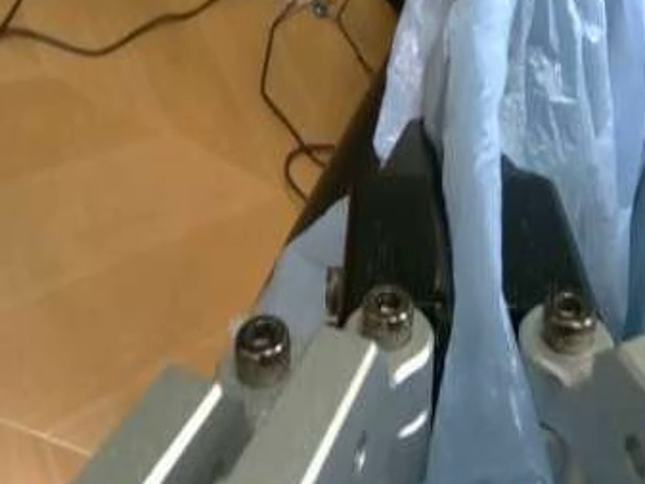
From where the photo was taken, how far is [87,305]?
873 millimetres

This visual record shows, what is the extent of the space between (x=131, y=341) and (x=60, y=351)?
8.4 cm

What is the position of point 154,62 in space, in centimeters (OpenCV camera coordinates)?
(-28.2, -23.1, 107.3)

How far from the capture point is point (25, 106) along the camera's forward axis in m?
0.962

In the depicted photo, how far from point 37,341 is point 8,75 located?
33.5 cm

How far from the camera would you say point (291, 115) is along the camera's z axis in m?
1.127

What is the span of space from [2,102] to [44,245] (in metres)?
0.194

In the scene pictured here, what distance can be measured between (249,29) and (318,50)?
0.138 metres

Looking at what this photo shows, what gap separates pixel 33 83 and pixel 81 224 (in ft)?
0.666

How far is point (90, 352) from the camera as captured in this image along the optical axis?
0.851 meters

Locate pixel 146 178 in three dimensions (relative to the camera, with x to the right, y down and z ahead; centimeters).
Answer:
(-26.4, -7.4, 97.9)

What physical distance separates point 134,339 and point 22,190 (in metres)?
0.228

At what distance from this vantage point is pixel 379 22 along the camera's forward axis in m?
1.316

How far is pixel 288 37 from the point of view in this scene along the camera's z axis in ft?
3.946

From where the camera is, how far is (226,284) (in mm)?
948

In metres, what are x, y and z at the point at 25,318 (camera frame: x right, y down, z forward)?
(-0.372, 0.070, 0.842)

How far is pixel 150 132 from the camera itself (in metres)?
1.014

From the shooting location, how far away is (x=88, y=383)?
83.4 centimetres
